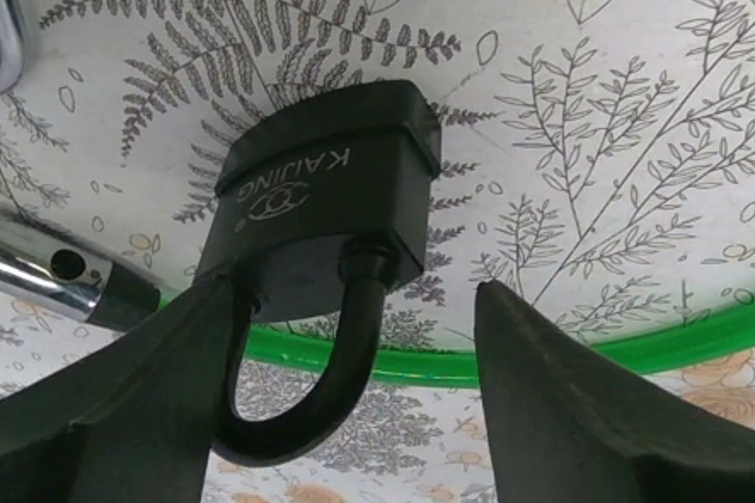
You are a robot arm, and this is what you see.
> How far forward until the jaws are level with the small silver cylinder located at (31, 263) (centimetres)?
4.4 cm
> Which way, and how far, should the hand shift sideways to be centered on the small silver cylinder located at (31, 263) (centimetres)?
9.8 cm left
